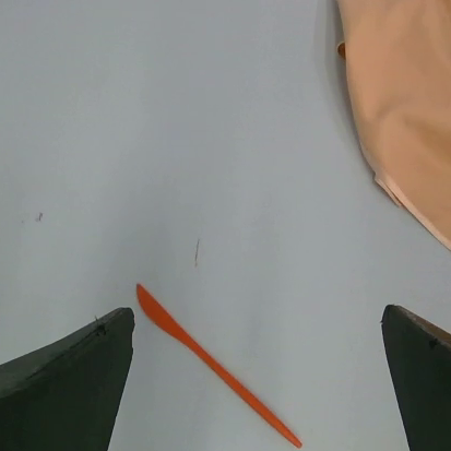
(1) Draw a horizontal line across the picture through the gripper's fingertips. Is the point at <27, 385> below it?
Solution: yes
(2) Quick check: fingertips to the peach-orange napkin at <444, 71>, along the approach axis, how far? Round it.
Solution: 0.35 m
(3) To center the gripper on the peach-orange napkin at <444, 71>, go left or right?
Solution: right
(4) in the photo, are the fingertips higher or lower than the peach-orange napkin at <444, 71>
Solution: lower
